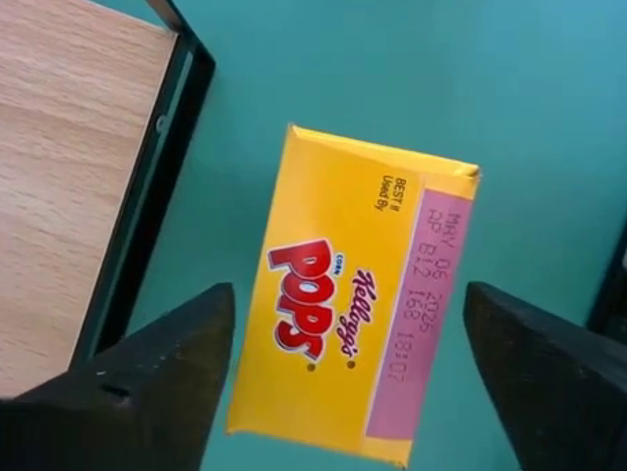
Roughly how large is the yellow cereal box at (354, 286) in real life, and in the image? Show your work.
Actual size ≈ 6.5 cm
Opposite edges: (320, 446), (384, 148)
Size in the image = √((384 − 320)² + (446 − 148)²) = 305 px
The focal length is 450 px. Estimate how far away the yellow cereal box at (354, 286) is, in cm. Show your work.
Depth = focal length × actual size ÷ size in the image = 450 × 6.5 ÷ 305 = 9.6 cm
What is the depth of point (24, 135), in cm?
16.7
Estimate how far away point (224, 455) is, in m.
0.226
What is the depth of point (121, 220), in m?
0.172
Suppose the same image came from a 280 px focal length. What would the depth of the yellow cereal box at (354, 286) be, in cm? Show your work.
Depth = focal length × actual size ÷ size in the image = 280 × 6.5 ÷ 305 = 6.0 cm
